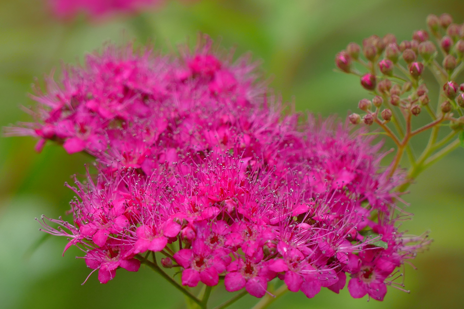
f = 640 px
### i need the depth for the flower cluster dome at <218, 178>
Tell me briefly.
78 millimeters or so.

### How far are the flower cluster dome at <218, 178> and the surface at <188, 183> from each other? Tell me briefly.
Roughly 4 millimeters.

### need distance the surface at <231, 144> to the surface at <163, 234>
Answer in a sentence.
They're about 18 millimeters apart.

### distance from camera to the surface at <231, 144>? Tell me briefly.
Approximately 86 millimeters.

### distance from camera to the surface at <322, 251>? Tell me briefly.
76 millimeters or so.

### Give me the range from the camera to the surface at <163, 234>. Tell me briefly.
Roughly 73 millimeters.

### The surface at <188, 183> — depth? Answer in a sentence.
The surface at <188, 183> sits about 78 millimeters away.

